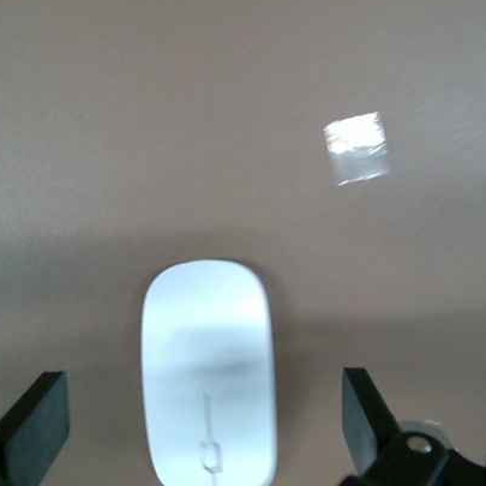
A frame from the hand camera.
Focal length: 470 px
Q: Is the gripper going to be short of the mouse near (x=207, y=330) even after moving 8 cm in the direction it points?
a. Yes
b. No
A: b. No
